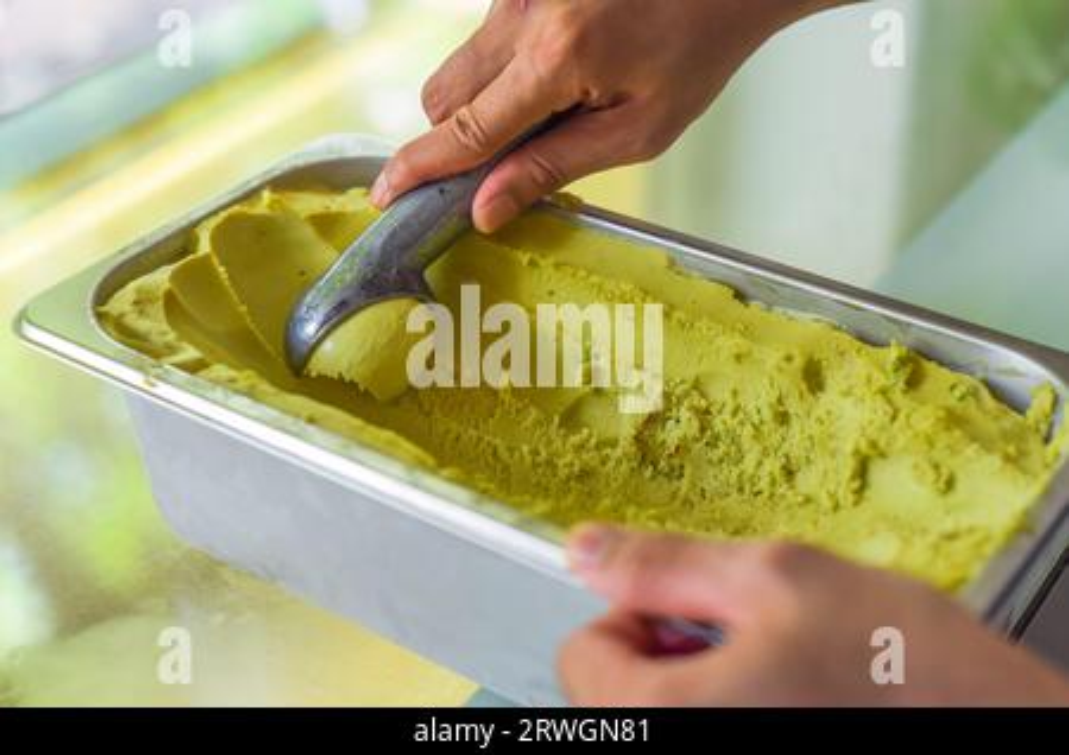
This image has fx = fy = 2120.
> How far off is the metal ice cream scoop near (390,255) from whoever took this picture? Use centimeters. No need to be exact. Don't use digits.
seventy-three centimetres
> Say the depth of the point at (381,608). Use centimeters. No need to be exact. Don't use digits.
sixty-eight centimetres
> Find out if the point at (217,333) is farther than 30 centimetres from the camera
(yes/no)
yes
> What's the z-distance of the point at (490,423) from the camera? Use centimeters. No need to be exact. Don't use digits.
seventy-three centimetres
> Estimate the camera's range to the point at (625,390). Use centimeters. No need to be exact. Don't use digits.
seventy-three centimetres
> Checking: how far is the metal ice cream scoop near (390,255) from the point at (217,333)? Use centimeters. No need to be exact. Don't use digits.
six centimetres
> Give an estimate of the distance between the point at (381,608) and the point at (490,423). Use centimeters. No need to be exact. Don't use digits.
eight centimetres
